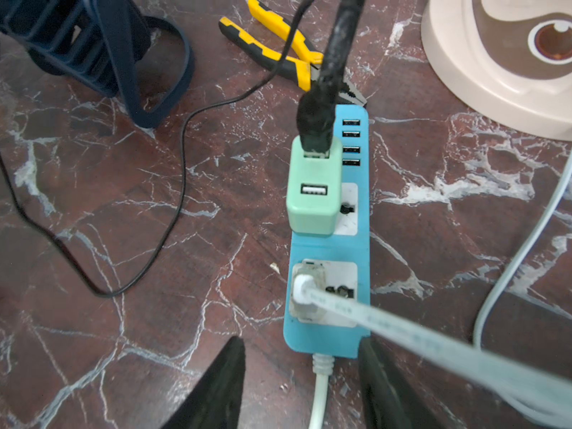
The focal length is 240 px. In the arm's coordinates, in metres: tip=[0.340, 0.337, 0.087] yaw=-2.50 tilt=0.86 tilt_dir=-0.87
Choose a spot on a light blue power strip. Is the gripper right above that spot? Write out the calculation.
Light blue power strip: pixel (307, 337)
Going straight down, the gripper lands at: (306, 339)
Error right in the picture ~ 0.001 m
Error up in the picture ~ 0.001 m
Picture right, in the arm's axes = (cos(yaw), sin(yaw)) = (cos(-2.50), sin(-2.50)) = (-0.801, -0.598)
Picture up, in the arm's axes = (-sin(yaw), cos(yaw)) = (0.598, -0.801)
Move = error right * picture right + error up * picture up = 0.001 * (-0.801, -0.598) + 0.001 * (0.598, -0.801) = (0.000, -0.001) m
Target = tip + move = (0.340, 0.337) + (0.000, -0.001) = (0.340, 0.336) m
Distance to move = sqrt(0.000**2 + (-0.001)**2) = 0.001 m
Lined up (within 0.02 m)? 0.001 < 0.02, so yes
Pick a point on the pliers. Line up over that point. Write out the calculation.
Pliers: pixel (300, 70)
Going straight down, the gripper lands at: (306, 339)
Error right in the picture ~ -0.005 m
Error up in the picture ~ 0.200 m
Picture right, in the arm's axes = (cos(yaw), sin(yaw)) = (cos(-2.50), sin(-2.50)) = (-0.801, -0.598)
Picture up, in the arm's axes = (-sin(yaw), cos(yaw)) = (0.598, -0.801)
Move = error right * picture right + error up * picture up = -0.005 * (-0.801, -0.598) + 0.200 * (0.598, -0.801) = (0.124, -0.157) m
Target = tip + move = (0.340, 0.337) + (0.124, -0.157) = (0.464, 0.180) m
Distance to move = sqrt(0.124**2 + (-0.157)**2) = 0.200 m
Lined up before moving (within 0.02 m)? 0.200 >= 0.02, so no
